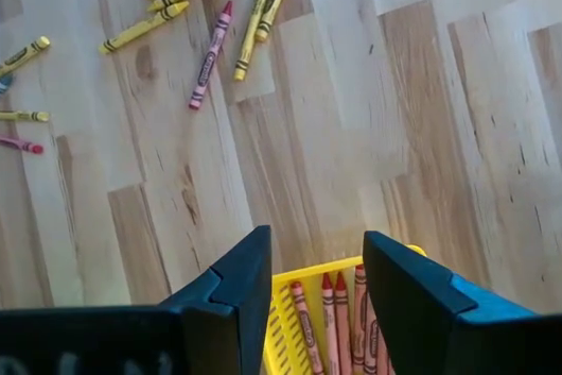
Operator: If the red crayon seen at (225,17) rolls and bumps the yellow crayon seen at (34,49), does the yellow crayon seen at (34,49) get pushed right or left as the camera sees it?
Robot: left
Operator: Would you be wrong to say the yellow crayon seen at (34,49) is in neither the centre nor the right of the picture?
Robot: no
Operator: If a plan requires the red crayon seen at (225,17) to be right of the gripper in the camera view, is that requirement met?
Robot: no
